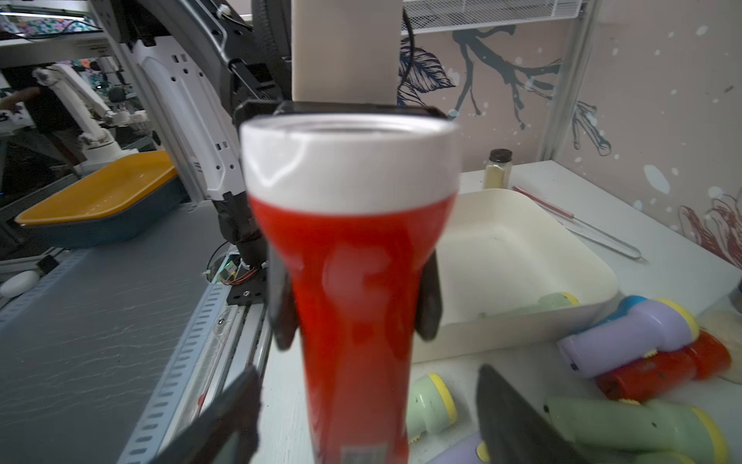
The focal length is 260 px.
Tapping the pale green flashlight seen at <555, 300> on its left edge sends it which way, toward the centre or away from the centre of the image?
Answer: away from the centre
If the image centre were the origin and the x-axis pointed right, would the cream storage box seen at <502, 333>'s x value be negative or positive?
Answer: positive
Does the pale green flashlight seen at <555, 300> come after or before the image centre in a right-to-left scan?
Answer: before
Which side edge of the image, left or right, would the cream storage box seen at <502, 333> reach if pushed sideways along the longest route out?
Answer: left
